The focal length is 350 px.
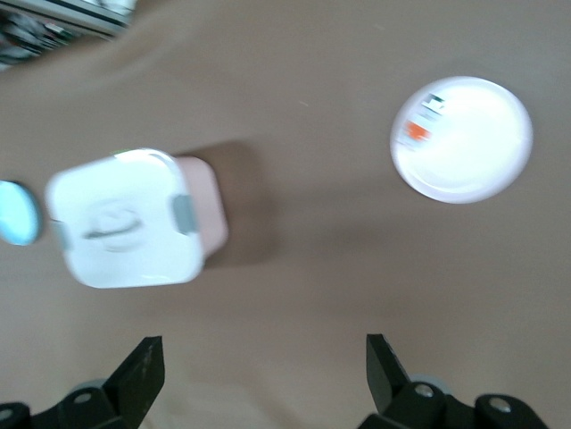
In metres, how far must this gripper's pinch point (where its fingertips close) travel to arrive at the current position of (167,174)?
0.46

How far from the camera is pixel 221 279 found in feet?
2.51

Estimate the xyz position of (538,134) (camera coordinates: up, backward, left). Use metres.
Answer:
(0.117, -0.493, -0.362)

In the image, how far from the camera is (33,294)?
1.05 m

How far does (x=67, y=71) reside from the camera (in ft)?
2.60

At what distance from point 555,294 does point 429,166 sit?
0.905ft

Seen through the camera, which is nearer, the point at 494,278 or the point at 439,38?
the point at 439,38

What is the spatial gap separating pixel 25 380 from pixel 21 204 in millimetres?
667

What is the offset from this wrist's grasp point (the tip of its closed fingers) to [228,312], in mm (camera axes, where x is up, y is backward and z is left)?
(-158, -615, 122)

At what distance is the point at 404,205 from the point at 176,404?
2.614 feet

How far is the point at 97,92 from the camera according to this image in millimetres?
774

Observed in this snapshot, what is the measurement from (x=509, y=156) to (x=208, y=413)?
0.88 metres

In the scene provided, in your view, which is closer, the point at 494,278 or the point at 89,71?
the point at 494,278

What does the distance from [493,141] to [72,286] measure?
1070 mm

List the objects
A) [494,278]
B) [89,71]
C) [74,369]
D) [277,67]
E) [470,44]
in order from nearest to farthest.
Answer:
[470,44], [494,278], [277,67], [89,71], [74,369]

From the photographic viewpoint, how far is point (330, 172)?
61.9cm

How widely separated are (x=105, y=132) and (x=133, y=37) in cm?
22.1

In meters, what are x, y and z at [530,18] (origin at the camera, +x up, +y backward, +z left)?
(0.269, -0.467, -0.331)

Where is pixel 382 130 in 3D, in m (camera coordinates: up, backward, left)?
(0.141, -0.571, -0.157)

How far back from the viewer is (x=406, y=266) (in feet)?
1.99

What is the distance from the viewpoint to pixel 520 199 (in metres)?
0.52

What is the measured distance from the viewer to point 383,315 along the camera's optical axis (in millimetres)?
644

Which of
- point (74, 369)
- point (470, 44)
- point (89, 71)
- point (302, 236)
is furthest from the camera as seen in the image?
point (74, 369)

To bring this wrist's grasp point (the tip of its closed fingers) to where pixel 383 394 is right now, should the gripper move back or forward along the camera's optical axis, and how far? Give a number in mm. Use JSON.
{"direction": "back", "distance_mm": 40}

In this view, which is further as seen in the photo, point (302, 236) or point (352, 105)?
point (302, 236)

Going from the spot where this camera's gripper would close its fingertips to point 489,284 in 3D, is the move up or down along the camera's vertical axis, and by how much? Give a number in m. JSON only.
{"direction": "down", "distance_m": 0.053}

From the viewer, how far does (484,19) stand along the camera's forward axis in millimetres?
486
